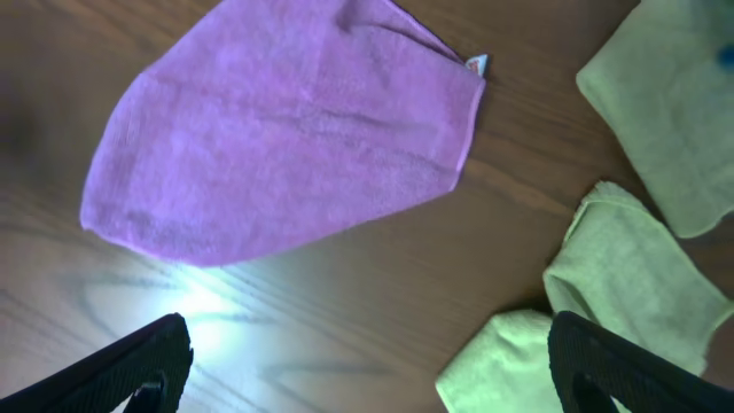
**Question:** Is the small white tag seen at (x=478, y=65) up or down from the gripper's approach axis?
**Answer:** up

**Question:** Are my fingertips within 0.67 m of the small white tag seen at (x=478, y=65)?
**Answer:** yes

